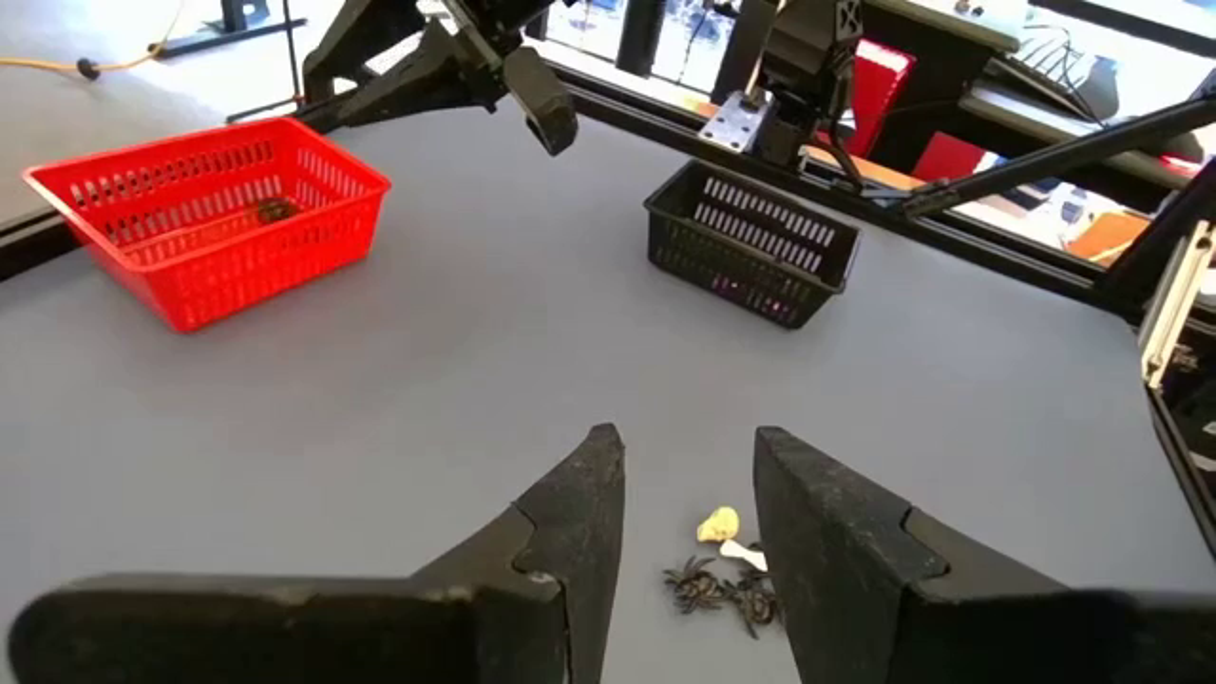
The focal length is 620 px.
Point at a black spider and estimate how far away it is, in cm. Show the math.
Pixel: (694, 586)
Opposite edges: (686, 565), (704, 609)
Size in pixels = √((704 - 686)² + (609 - 565)²) = 48 px
Real size ≈ 2.1 cm
Depth = focal length × real size / size in pixels = 620 × 2.1 / 48 = 27.1 cm
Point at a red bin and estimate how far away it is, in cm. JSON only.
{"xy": [217, 215], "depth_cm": 40.6}
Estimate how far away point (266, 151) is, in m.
0.415
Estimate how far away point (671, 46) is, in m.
2.811
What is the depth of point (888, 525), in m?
0.068
